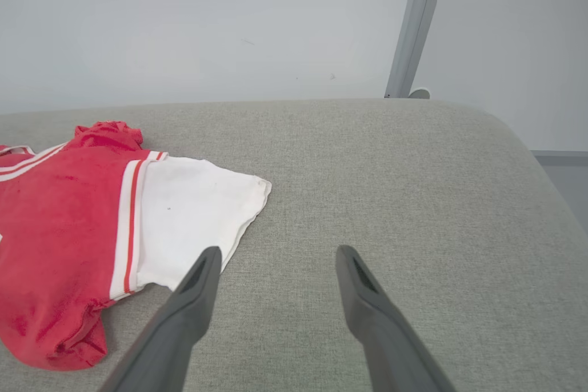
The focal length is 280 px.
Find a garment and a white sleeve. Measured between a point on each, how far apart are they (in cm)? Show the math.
Garment: pixel (27, 232), depth ≈ 20.6 cm
White sleeve: pixel (202, 200), depth ≈ 26.0 cm
Difference in the image plane ≈ 12.0 cm
Depth difference = 26.0 - 20.6 = 5.4 cm
Straight-line distance = √(difference in the image plane² + depth difference²) = √(12.0² + 5.4²) = 13.2 cm
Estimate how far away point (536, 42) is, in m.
0.503
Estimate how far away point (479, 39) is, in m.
0.505
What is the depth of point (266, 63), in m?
0.513
